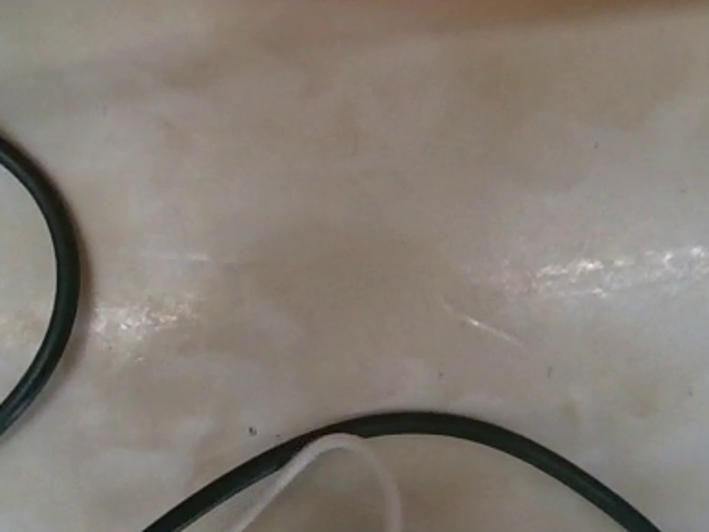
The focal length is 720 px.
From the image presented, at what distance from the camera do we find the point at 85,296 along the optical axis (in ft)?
0.341

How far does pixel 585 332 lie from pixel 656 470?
0.076ft

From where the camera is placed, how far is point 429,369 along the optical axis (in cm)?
10.4

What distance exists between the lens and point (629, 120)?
0.102m

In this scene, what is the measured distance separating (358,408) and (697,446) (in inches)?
1.95

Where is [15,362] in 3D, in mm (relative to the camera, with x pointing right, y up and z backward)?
(-50, -14, -104)

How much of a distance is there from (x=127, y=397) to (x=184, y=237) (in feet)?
0.082

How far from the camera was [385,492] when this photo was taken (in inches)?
4.11

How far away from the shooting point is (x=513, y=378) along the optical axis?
0.340 feet

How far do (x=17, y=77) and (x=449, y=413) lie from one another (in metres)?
0.078

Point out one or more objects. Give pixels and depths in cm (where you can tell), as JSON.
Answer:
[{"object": "black cables", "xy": [63, 299]}, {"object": "tabletop", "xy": [512, 244], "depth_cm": 10.3}, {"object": "white cable", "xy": [392, 520]}]

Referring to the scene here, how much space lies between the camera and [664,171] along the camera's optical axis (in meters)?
0.103

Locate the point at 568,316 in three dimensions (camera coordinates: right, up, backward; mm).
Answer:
(30, -7, -103)

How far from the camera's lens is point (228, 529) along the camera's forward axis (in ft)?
0.344

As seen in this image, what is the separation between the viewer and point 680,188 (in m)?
0.103
